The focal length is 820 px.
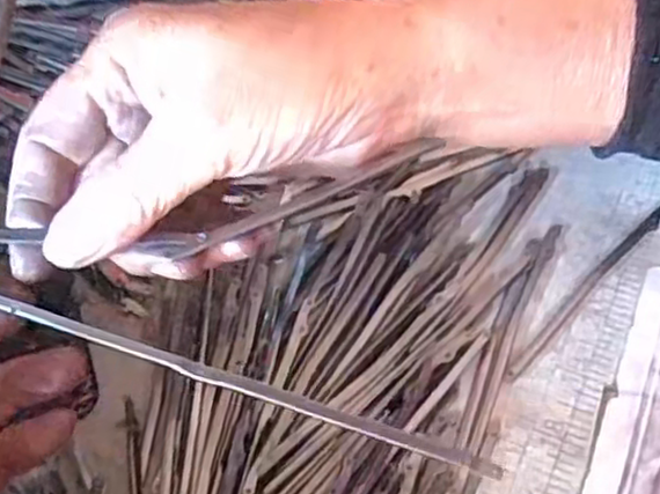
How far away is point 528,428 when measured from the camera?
266mm

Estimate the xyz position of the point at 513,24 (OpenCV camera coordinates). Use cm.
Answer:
(5.5, -6.5, 25.0)

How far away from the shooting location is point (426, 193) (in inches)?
12.39

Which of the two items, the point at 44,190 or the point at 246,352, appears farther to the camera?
the point at 246,352

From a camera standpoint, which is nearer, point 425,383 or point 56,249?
point 56,249

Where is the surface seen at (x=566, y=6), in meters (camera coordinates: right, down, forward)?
(0.072, -0.073, 0.257)

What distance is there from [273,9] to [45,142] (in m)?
0.075

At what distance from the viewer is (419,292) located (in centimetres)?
28.8

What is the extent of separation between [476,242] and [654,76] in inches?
3.18

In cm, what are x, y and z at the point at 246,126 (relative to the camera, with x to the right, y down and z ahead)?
(-2.3, -3.2, 22.5)

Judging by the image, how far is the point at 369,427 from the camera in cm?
23.3

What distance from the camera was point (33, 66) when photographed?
1.155 ft

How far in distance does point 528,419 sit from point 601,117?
0.104 metres

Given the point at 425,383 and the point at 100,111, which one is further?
the point at 425,383

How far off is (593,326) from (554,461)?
0.053 metres

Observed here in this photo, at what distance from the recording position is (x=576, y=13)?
256mm

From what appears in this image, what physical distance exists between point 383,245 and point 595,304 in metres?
0.078

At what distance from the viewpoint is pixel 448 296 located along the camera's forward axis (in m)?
0.288

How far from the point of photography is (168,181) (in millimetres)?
227

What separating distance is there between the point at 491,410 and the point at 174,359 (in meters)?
0.107

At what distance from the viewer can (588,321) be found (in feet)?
0.941
